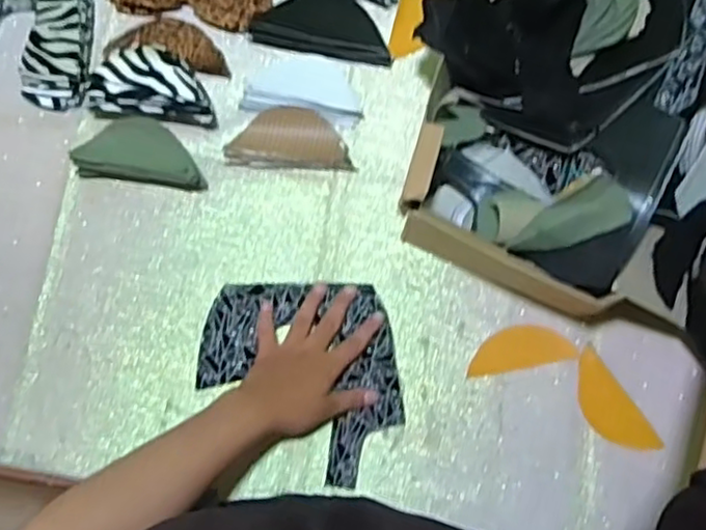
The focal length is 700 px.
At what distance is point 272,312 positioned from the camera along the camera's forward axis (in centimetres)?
65.0

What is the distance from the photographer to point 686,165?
1.888 ft

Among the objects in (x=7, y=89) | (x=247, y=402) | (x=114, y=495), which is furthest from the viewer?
(x=7, y=89)

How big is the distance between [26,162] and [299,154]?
0.888ft

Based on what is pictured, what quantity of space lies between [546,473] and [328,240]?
291mm

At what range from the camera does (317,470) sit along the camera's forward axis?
62.0cm

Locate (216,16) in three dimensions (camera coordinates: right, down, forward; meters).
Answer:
(-0.141, -0.256, 0.706)

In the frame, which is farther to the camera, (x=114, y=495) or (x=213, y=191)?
(x=213, y=191)

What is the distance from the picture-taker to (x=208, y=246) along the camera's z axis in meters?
0.669

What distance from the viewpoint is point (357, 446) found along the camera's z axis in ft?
2.061

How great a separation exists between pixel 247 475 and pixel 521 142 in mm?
387

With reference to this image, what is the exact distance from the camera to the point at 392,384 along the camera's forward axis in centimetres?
64.1

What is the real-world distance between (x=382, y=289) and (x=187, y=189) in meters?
0.213

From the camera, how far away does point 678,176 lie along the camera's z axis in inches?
22.62

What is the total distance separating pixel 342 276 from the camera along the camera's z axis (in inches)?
26.41

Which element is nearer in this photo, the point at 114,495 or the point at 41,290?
the point at 114,495

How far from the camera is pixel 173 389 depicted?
2.077 ft

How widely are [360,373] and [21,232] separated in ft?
1.155

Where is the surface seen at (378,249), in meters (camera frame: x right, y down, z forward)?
(0.024, -0.015, 0.678)

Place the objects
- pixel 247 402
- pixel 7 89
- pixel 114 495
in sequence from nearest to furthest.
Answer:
pixel 114 495, pixel 247 402, pixel 7 89

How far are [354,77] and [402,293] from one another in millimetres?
230

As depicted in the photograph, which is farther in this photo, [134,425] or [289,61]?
[289,61]

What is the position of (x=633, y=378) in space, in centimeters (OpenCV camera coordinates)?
(25.8, 10.4, 65.3)
